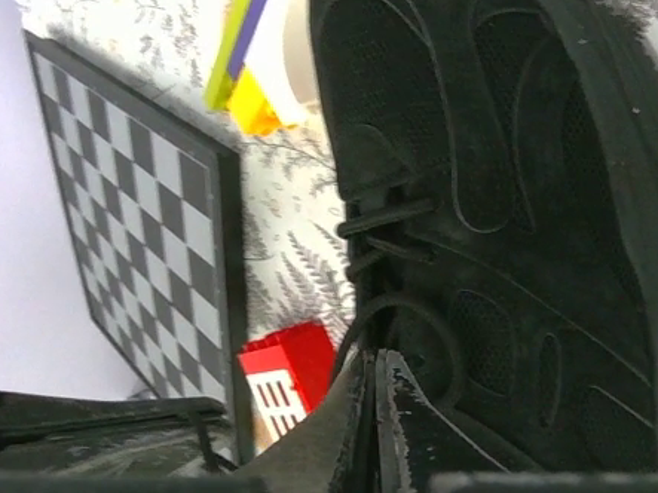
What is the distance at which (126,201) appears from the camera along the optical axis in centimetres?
51.7

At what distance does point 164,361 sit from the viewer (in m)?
0.581

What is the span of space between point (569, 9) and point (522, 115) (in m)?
0.031

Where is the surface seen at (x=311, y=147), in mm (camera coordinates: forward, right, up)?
(341, -8, 51)

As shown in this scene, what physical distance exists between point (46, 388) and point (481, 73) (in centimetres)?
71.3

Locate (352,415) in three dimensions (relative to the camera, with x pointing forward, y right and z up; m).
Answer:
(0.101, 0.004, -0.027)

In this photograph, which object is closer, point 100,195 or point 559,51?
point 559,51

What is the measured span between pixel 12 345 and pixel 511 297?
0.684 meters

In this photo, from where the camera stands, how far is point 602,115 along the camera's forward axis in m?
0.168

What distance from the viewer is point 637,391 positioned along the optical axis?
178 millimetres

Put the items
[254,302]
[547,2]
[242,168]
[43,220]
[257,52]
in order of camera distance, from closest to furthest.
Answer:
[547,2] < [257,52] < [242,168] < [254,302] < [43,220]

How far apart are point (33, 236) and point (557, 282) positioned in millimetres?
681

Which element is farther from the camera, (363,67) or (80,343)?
(80,343)

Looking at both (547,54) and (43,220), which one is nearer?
(547,54)

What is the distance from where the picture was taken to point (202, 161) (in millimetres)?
396

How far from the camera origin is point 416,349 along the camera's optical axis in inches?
7.99

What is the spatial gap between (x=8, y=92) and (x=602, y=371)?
0.711m

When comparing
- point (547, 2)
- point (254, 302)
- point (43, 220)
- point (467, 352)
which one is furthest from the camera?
point (43, 220)

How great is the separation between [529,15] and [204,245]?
0.297m

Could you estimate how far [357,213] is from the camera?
208 mm

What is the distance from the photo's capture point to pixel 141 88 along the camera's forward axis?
1.578 feet

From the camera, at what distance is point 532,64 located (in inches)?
7.00

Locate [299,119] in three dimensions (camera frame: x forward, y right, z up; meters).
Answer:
(0.292, -0.013, 0.056)
